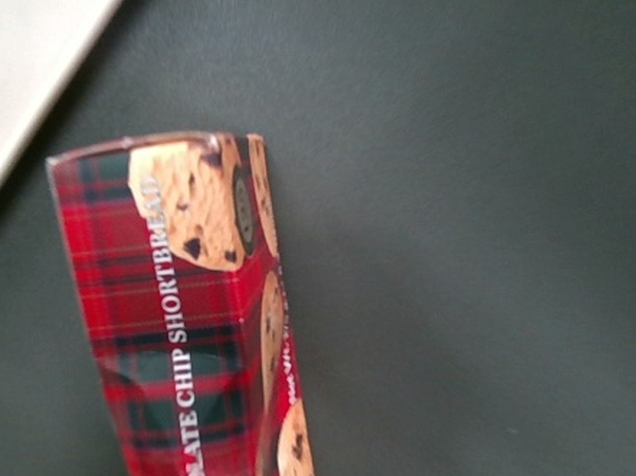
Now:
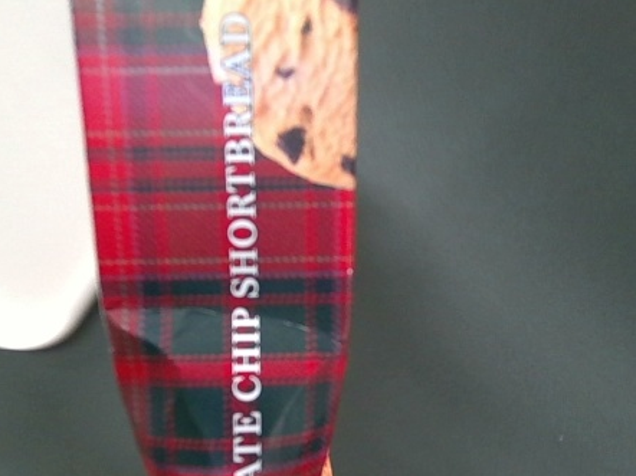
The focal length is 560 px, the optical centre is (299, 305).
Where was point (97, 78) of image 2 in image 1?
moved
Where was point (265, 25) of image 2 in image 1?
moved
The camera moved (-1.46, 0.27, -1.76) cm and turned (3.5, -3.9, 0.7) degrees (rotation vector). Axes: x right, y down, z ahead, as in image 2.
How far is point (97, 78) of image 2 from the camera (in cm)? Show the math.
Match in image 1: it moved, so can't triangulate
Estimated depth ≈ 7.3 cm
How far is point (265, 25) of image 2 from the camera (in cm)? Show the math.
Match in image 1: it moved, so can't triangulate
Estimated depth ≈ 7.1 cm
